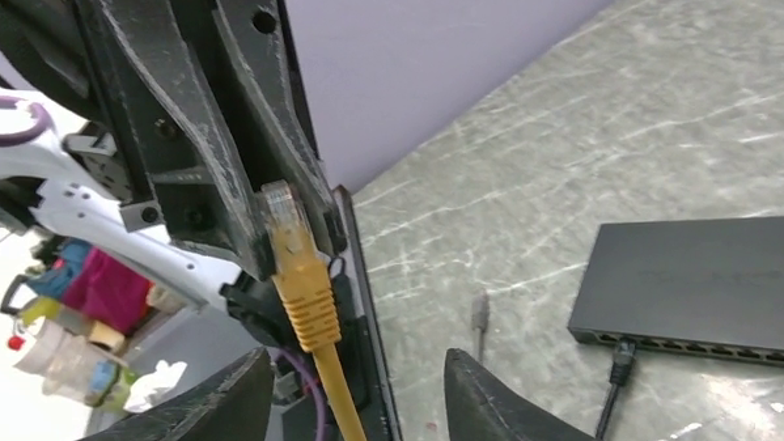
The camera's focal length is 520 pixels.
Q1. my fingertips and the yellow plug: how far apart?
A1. 3.0 cm

